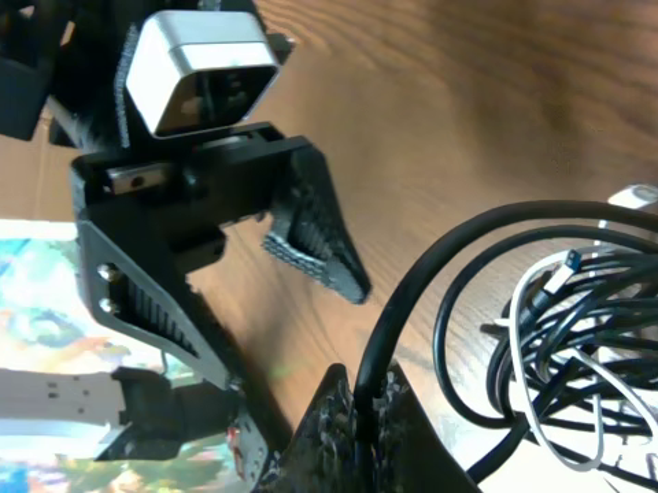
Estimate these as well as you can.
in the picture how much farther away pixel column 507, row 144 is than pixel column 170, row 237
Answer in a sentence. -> Behind pixel column 170, row 237, at a greater camera distance, sits pixel column 507, row 144, by 7.6cm.
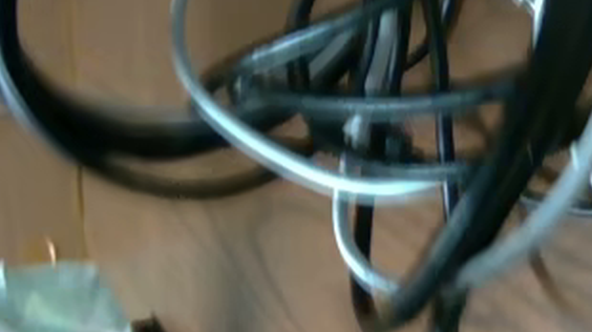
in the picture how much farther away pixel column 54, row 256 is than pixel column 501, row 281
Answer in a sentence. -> Behind pixel column 501, row 281, at a greater camera distance, sits pixel column 54, row 256, by 76.4cm.
